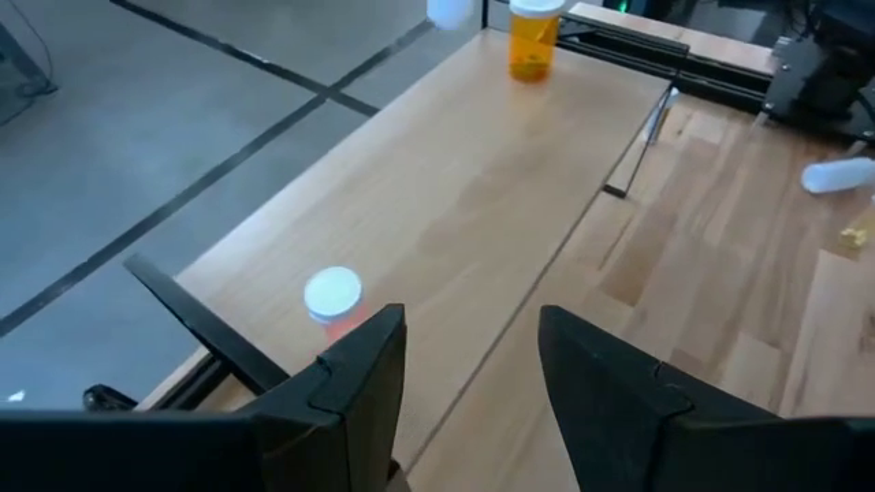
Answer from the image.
Could you tell me the width of the white cap at 332,291? Roughly 1.1 inches
At what distance from the camera does the white cap at 332,291 appear? Roughly 8.0 inches
camera to the white bottle at 840,175 distance pls Roughly 19.3 inches
